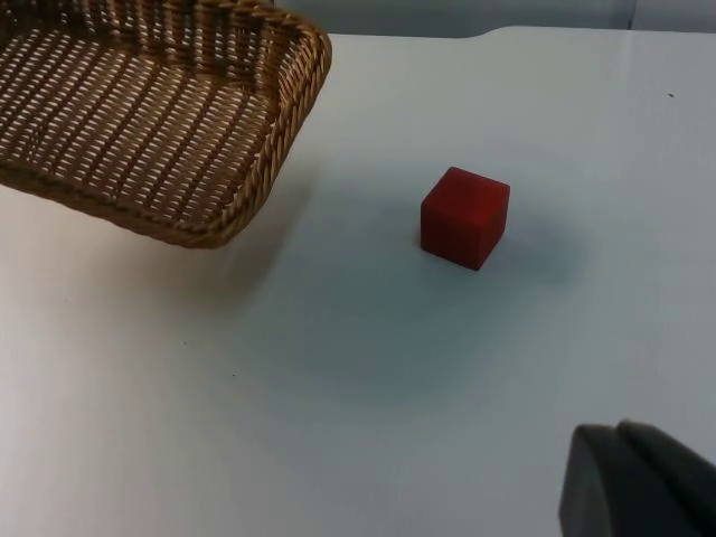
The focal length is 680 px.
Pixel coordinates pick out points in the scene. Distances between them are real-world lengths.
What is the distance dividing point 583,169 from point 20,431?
0.474 m

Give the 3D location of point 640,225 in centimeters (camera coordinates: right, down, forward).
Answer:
(22.0, -4.9, 53.4)

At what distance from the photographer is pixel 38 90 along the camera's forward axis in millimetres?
489

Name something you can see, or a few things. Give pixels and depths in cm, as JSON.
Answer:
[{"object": "basket", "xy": [168, 123], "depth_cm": 48.5}, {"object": "cube", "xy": [464, 217], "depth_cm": 48.0}]

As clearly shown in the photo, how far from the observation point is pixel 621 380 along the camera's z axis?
0.443 meters

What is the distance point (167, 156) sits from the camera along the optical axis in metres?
0.467

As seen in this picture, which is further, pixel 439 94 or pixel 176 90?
pixel 439 94

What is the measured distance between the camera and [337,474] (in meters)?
0.413

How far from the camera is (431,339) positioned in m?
0.475

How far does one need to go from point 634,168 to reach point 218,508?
428mm

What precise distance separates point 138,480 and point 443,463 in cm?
18.6

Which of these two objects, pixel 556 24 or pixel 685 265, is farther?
pixel 556 24

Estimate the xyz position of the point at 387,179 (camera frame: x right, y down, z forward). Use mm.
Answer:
(27, -94, 591)

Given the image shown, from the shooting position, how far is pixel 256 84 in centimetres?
50.1

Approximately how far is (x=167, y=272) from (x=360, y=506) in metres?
0.246

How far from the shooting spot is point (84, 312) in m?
0.513

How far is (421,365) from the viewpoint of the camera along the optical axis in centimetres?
46.1

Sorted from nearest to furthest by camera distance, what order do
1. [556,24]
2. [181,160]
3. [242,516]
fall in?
[242,516], [181,160], [556,24]
